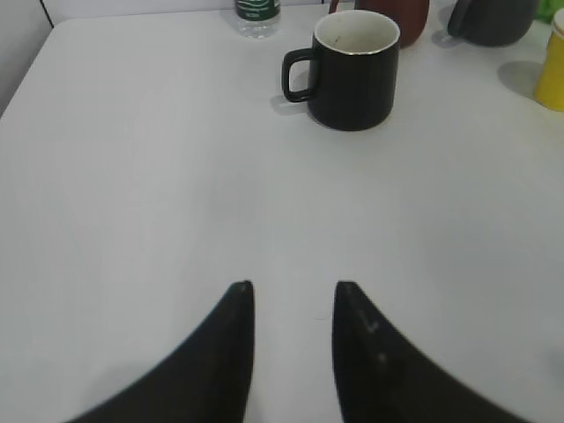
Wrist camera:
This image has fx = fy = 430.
approach-axis distance from the fingertips to the cup at (353, 55): 30.5 centimetres
TCP correction for the cup at (353, 55): right: 5.8 centimetres, up: 5.4 centimetres
